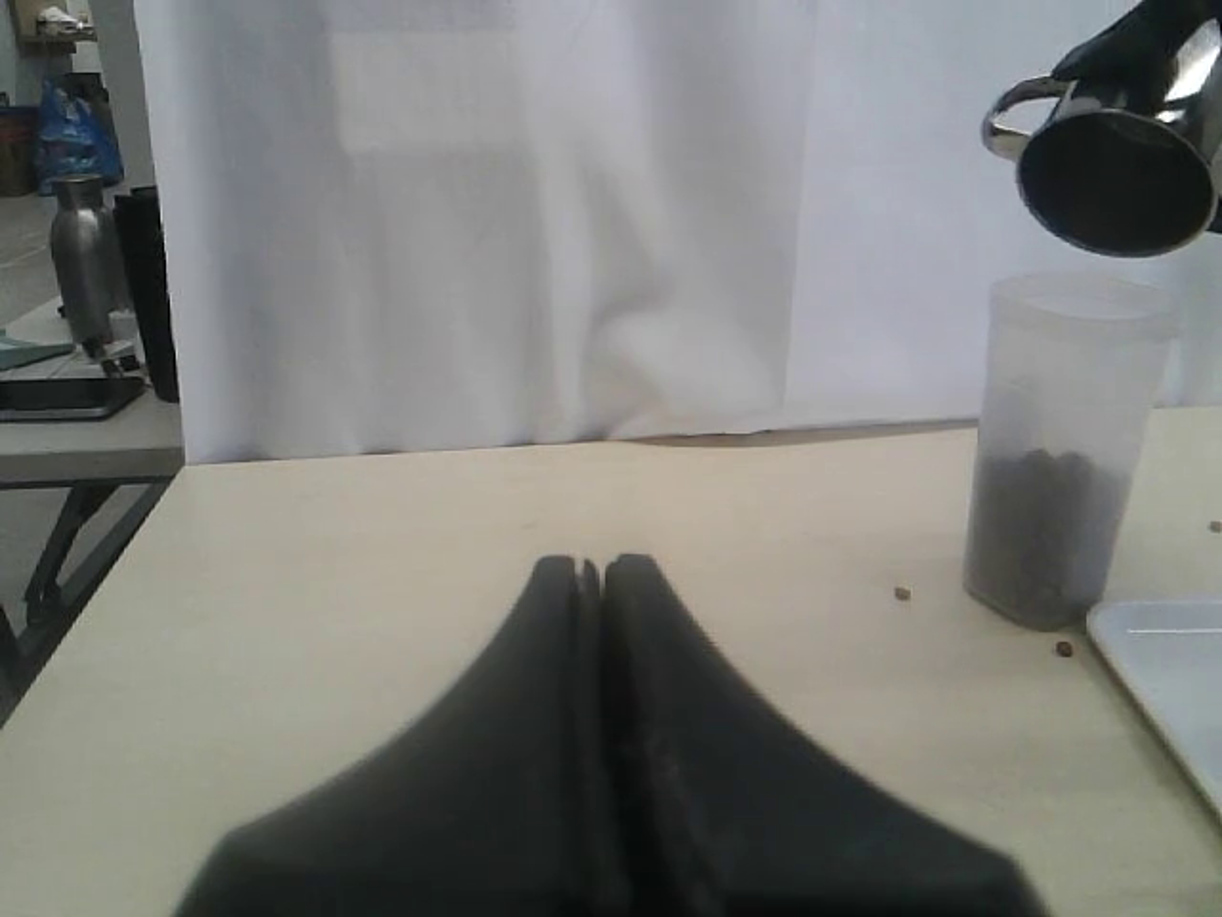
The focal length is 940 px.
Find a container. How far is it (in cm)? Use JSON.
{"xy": [1079, 342], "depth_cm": 44.4}
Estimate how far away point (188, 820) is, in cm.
39.5
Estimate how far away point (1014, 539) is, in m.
0.491
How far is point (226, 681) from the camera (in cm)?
47.9
